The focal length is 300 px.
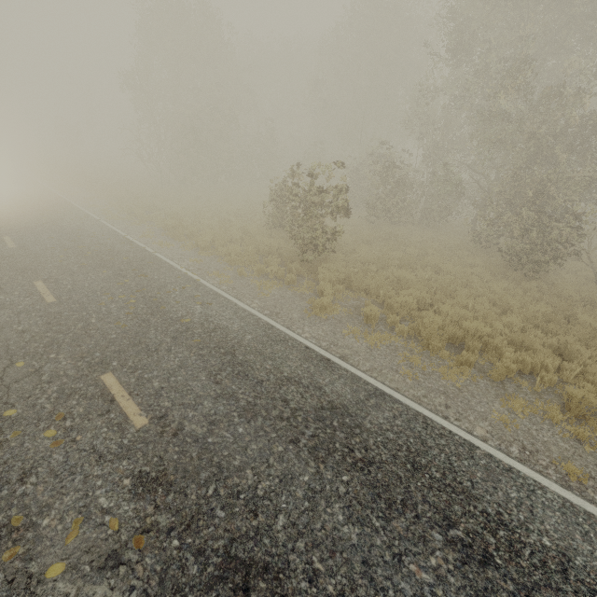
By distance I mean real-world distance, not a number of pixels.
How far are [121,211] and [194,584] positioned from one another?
727 inches

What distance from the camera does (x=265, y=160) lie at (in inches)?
1124

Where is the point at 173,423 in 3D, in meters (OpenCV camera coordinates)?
(-1.90, 1.90, 4.52)

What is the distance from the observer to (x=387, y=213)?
58.4 feet

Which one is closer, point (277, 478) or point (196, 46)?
point (277, 478)

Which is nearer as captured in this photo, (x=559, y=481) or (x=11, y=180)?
(x=559, y=481)

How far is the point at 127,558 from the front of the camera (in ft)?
10.0

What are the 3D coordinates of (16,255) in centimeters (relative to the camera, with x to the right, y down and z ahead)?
(-904, -139, 956)

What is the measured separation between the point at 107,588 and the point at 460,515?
3968 millimetres

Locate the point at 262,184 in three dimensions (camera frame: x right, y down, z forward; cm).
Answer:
(-382, -1214, 3172)

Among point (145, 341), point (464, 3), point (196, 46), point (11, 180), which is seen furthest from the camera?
point (196, 46)

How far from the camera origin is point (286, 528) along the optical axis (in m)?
3.42

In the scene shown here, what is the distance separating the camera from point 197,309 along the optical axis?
7703mm

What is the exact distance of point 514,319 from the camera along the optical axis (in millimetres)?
8539

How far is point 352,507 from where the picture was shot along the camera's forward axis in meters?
3.69

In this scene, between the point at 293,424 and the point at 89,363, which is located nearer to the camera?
the point at 293,424

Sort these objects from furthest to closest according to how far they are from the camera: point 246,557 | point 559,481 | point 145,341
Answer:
point 145,341
point 559,481
point 246,557

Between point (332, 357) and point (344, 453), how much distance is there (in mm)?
2365

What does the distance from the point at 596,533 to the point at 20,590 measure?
6.45m

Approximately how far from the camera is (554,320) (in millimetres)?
8875

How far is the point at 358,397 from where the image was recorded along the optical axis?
546cm

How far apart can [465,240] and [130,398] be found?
1834 cm

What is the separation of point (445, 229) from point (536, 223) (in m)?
8.99
